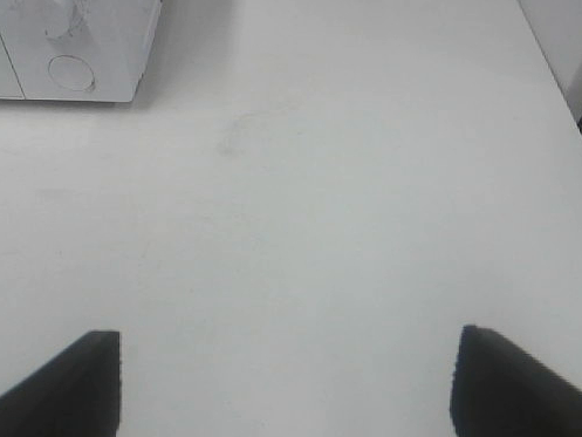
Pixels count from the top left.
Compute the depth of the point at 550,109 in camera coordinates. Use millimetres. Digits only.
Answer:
550
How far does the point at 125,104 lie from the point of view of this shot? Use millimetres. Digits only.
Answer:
533
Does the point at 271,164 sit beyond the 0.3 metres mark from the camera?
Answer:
yep
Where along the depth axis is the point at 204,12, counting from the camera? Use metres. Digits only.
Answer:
0.634
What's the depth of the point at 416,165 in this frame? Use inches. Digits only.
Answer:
19.6
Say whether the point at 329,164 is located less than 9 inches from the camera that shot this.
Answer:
nope
